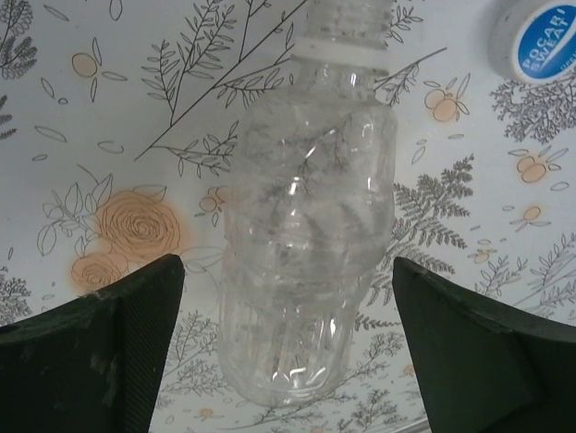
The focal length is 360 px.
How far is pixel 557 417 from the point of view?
6.1 cm

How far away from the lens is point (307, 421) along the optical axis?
0.280 meters

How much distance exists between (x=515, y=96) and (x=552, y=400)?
0.450ft

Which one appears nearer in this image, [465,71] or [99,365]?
[99,365]

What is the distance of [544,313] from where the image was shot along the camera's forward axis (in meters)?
0.228

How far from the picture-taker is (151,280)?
0.111m

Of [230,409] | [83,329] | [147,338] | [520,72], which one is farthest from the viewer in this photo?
[230,409]

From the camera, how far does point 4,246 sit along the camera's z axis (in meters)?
0.182

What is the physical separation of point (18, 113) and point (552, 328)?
0.632 ft

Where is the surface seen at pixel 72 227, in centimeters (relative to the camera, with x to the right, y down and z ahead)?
(-10.8, 0.5, 17.8)

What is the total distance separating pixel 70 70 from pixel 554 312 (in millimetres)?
294

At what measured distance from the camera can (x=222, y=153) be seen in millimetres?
162

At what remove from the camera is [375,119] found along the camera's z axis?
0.155m

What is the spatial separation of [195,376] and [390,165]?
18.8cm

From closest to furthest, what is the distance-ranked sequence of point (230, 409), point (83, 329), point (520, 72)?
1. point (83, 329)
2. point (520, 72)
3. point (230, 409)

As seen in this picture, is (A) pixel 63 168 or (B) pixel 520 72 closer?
(B) pixel 520 72

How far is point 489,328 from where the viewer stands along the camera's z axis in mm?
78

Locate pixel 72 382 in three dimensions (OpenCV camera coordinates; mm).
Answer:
(-45, 35, 74)

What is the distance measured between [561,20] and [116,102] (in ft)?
0.559

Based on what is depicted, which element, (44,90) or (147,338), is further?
(44,90)

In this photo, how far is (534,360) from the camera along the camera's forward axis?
0.064 meters

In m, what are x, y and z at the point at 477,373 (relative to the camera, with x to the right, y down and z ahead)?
(0.044, 0.036, 0.083)

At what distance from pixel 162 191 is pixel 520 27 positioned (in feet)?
0.522
